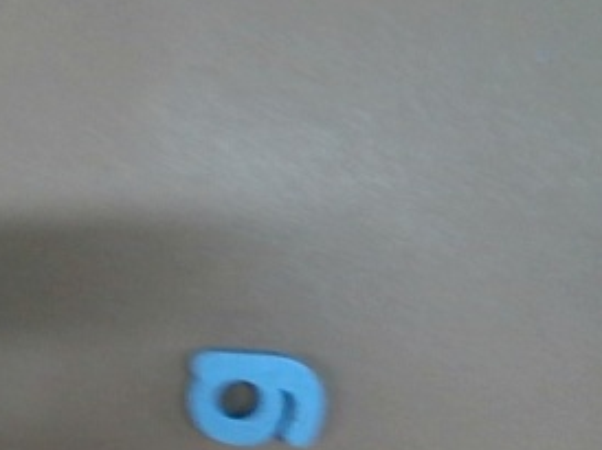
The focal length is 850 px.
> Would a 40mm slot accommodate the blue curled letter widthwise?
Yes
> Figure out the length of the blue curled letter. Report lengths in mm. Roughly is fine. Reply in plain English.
It's about 36mm long.
